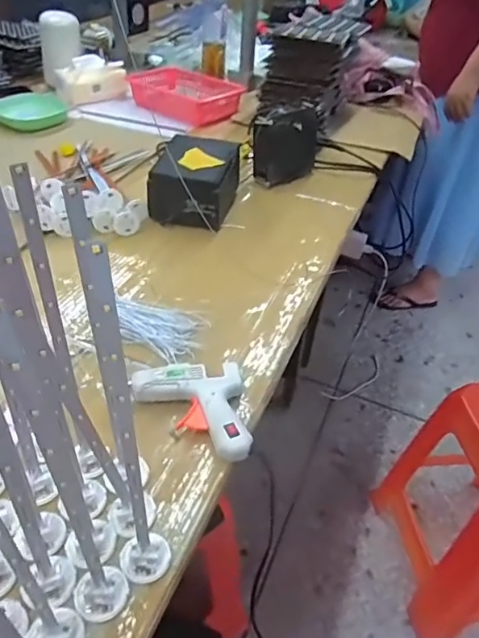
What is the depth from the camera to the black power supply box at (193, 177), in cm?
82.1
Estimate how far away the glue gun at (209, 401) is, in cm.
50.8
